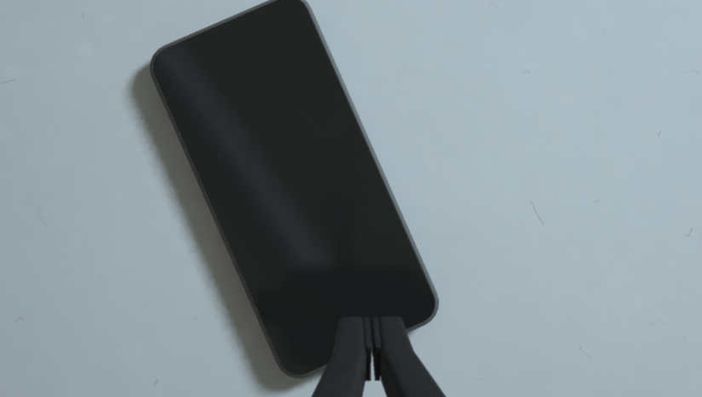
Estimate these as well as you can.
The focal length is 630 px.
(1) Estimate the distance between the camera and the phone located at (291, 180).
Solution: About 27.4 cm.
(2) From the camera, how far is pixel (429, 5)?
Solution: About 28.5 cm.
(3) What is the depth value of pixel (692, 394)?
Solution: About 28.4 cm.
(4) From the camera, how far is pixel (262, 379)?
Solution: About 28.0 cm.
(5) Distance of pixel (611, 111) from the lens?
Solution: About 28.6 cm.
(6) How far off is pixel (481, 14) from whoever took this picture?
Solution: About 28.5 cm.
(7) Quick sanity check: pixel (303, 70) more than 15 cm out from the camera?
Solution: Yes.
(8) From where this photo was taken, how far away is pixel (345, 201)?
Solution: About 27.4 cm.
